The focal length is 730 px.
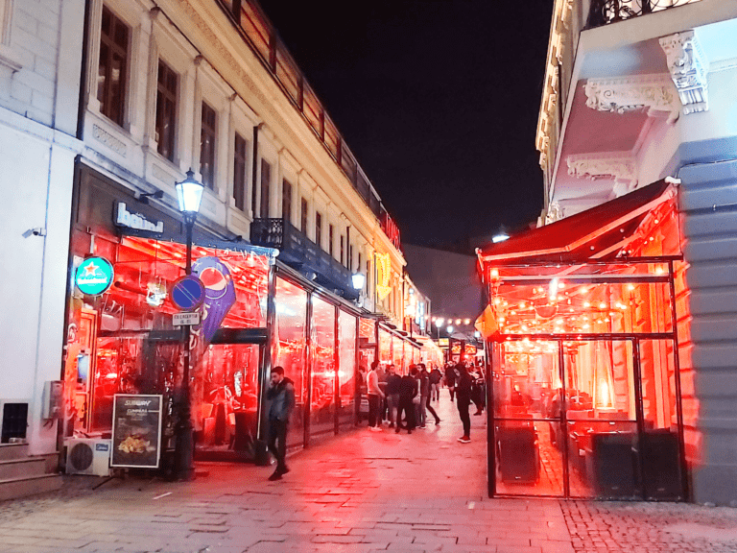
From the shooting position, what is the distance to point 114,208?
13.1 metres

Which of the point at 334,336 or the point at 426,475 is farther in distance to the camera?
the point at 334,336

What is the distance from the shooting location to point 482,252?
34.4ft

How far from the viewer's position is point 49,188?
11369 millimetres

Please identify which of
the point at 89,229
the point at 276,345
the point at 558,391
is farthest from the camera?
the point at 276,345

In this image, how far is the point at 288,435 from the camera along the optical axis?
46.7 feet

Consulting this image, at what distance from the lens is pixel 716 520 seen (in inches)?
321

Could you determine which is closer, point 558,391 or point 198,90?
point 558,391

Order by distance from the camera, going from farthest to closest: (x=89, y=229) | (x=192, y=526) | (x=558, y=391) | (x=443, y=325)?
(x=443, y=325)
(x=89, y=229)
(x=558, y=391)
(x=192, y=526)

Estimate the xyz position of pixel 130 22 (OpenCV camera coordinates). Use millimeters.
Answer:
(-4654, -4972, 14207)

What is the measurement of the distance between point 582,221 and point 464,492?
13.8ft

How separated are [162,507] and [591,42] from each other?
8314 millimetres

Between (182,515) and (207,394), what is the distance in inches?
228

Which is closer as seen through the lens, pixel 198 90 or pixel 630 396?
pixel 630 396

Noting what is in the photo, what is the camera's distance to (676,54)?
942cm

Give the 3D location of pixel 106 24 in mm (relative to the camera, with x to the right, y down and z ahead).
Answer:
(-4891, -4693, 13511)

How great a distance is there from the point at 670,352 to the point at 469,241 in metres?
67.6

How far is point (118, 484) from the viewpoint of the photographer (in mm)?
10974

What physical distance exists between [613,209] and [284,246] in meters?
9.52

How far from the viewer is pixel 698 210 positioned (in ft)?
31.8

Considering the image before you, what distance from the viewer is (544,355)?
10.8m

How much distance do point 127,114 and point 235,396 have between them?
5857 mm

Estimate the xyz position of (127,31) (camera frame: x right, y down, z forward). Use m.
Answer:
(-4.74, -4.81, 14.24)
